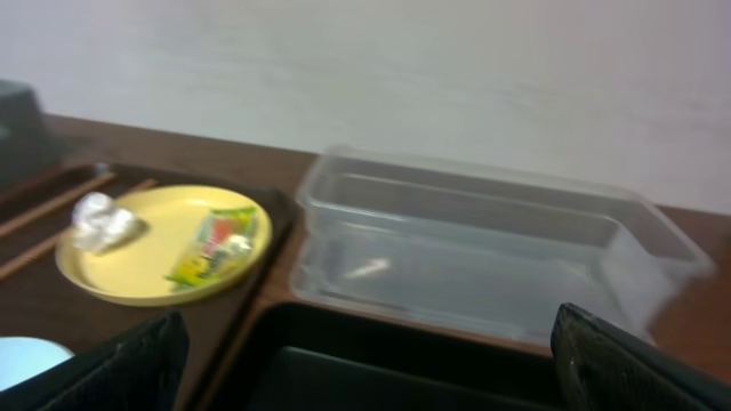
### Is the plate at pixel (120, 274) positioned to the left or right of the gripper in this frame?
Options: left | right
left

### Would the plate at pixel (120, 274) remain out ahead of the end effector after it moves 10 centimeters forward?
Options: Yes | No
Yes

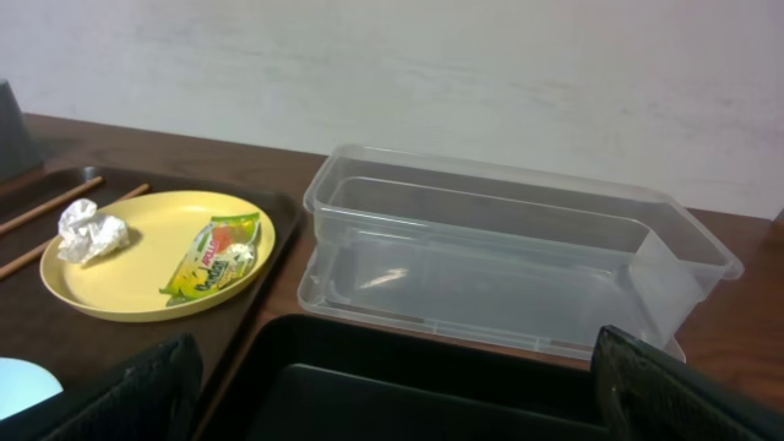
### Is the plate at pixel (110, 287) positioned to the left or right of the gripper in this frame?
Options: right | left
left

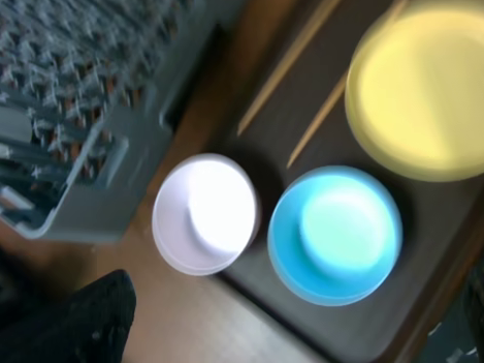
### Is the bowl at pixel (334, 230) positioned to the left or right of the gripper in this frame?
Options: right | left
right

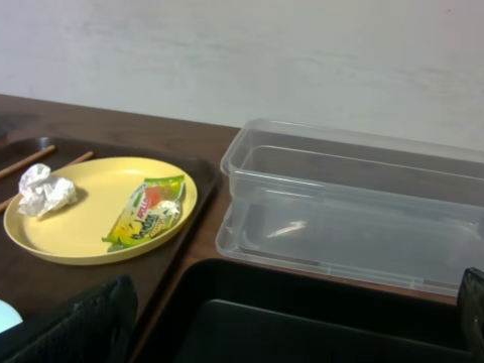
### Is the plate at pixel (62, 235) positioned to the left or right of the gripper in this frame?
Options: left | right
left

